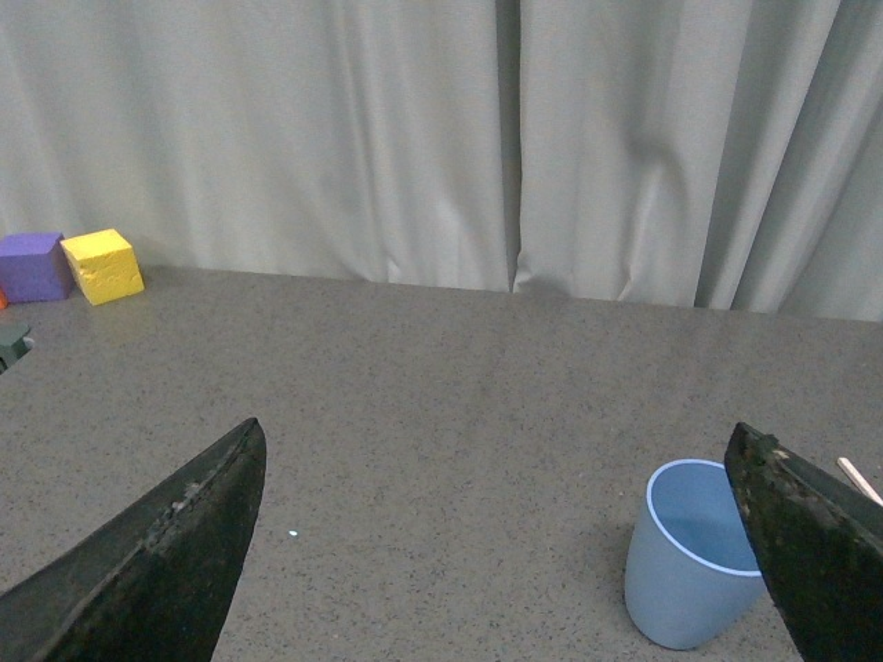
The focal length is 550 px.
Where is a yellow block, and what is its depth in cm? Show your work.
Pixel: (102, 261)
Edge pixels: (93, 233), (113, 299)
Span in the image = sqrt((113 - 93)^2 + (299 - 233)^2) = 69 px
True span ≈ 8.2 cm
Depth = focal length * true span / span in the image = 550 * 8.2 / 69 = 65.4 cm
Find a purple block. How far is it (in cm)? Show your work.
Pixel: (35, 272)
Edge pixels: (36, 233), (36, 299)
Span in the image = 299 - 233 = 66 px
True span ≈ 7.9 cm
Depth = focal length * true span / span in the image = 550 * 7.9 / 66 = 65.8 cm
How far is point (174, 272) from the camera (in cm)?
73.3
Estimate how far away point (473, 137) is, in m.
0.60
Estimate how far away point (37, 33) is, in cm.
57.0
